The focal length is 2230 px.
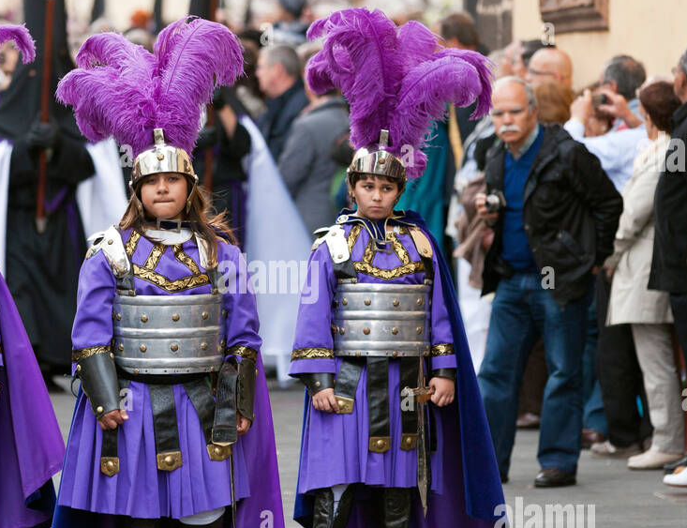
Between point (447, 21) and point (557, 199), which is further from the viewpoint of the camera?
point (447, 21)

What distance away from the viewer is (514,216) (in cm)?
1075

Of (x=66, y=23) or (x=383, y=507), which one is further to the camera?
(x=66, y=23)

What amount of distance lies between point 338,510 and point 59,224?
763cm

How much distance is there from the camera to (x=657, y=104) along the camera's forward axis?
36.4 feet

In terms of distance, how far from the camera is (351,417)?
25.9 feet

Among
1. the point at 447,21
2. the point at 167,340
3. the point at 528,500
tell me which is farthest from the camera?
the point at 447,21

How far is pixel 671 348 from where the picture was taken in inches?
456

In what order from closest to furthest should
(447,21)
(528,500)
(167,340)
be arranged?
(167,340) → (528,500) → (447,21)

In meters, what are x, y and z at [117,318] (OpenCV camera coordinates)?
(-0.70, 0.17, 6.95)

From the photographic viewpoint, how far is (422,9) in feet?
121

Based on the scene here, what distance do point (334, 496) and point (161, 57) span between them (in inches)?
67.1

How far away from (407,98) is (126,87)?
140 cm

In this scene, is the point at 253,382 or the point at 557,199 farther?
the point at 557,199

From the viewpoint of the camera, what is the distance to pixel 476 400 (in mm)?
8136

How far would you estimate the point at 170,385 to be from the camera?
6.92 m

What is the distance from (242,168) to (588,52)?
2533 millimetres

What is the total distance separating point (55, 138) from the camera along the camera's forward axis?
14.8 meters

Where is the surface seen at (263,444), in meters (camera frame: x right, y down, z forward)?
(-0.26, 0.58, 7.15)

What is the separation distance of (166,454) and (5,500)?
1.34m

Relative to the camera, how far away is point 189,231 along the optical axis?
707 cm

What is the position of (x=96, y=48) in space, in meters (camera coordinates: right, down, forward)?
(-0.82, -0.71, 7.41)

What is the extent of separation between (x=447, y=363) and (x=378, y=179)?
705 millimetres
